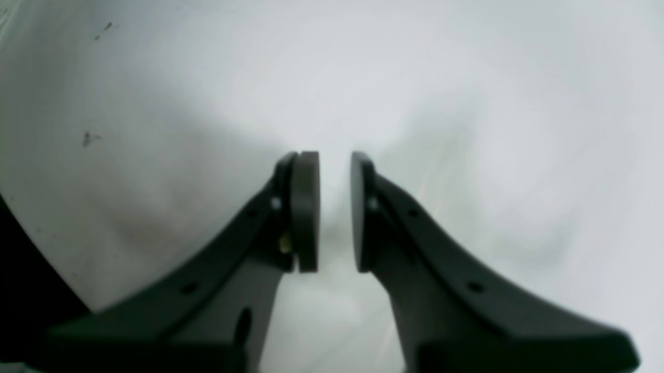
In this photo, does the bare tabletop @ x=467, y=103 lie less than 0.31 m from the point the shot was taken from? Yes or no?
Yes.
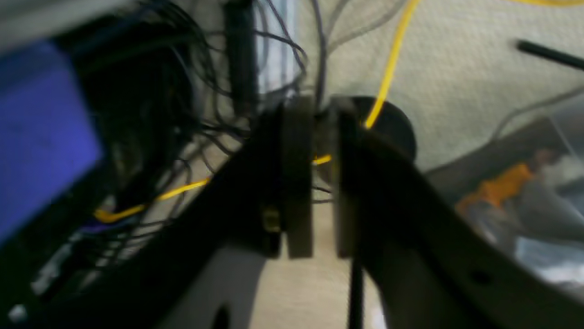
In this photo, does the surface at x=27, y=64 lie less than 0.1 m from the point the shot was taken from? Yes or no?
No.
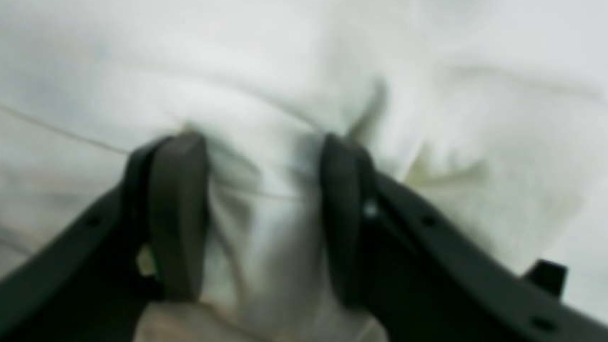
In this photo, does the t-shirt @ x=89, y=33 lie less than 0.2 m from the point the shot was taken from? Yes or no?
Yes.
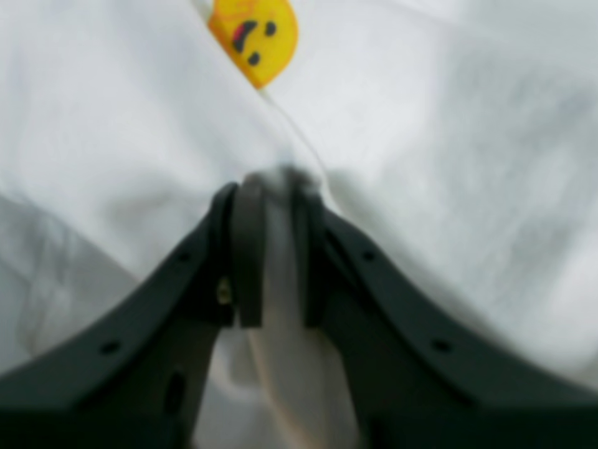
In this photo, does the surface at x=0, y=352 lie less than 0.1 m from the point the shot was taken from? Yes or no?
No.
